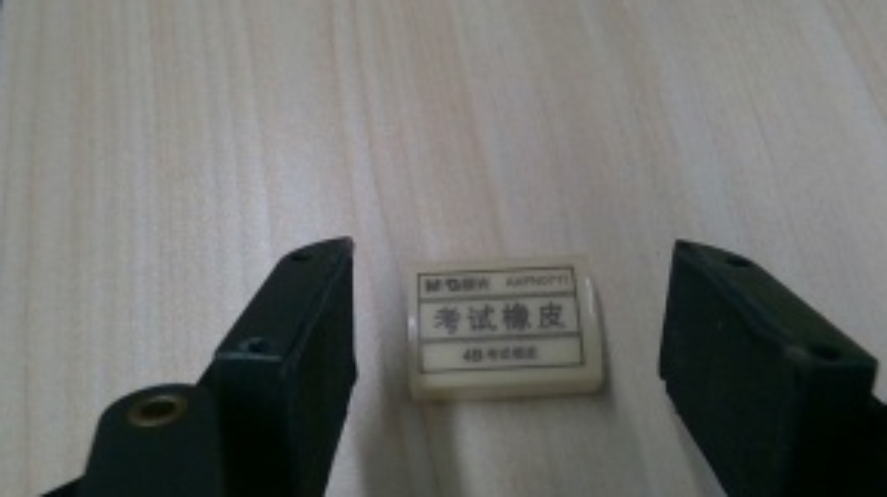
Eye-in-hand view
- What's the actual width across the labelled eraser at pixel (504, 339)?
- 3.2 centimeters
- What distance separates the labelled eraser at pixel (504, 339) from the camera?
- 11.2 centimeters
